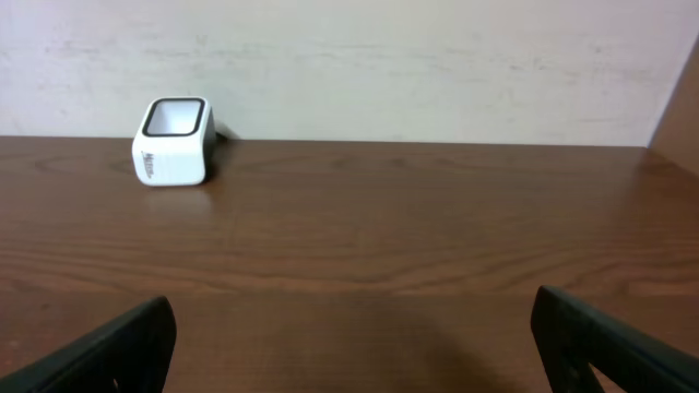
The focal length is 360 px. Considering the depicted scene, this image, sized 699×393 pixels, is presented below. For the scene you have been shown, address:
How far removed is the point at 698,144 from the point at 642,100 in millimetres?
99

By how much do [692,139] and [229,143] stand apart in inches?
28.25

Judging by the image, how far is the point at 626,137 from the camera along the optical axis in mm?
599

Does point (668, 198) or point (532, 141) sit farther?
point (532, 141)

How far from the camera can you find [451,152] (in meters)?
0.569

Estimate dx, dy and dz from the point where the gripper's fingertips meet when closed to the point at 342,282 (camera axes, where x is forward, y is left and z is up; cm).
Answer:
(22.9, 0.3, -4.5)

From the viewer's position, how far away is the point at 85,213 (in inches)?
16.05

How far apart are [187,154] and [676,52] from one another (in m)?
0.724

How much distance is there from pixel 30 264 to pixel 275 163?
29.7 cm

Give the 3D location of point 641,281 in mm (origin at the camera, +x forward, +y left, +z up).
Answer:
(329, -277, -81)

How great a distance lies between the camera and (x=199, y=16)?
499 mm

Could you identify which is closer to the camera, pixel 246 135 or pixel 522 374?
pixel 522 374

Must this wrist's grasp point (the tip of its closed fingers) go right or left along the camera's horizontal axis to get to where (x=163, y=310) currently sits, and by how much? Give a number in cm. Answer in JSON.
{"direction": "left", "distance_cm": 4.6}

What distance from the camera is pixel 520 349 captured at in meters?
0.265

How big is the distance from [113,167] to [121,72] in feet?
0.502

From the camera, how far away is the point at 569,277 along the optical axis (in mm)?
331

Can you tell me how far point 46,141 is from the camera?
0.574m

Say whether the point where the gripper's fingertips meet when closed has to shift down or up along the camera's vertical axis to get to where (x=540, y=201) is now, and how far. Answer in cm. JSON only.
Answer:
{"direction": "up", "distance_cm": 2.7}

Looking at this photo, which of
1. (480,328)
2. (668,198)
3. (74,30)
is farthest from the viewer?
(74,30)

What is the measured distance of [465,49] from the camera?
1.729 feet

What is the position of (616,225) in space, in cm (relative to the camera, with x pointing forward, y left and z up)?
(40.5, -31.2, -3.5)

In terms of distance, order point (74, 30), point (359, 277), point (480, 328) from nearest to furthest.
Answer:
point (480, 328), point (359, 277), point (74, 30)

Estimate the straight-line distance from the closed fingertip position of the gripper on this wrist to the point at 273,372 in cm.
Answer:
18.4

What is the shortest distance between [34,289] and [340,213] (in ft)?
0.968

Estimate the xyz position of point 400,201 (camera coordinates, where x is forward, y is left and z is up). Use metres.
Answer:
(0.443, -0.067, -0.008)

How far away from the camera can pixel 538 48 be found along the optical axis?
0.528 meters

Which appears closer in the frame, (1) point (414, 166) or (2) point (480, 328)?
(2) point (480, 328)
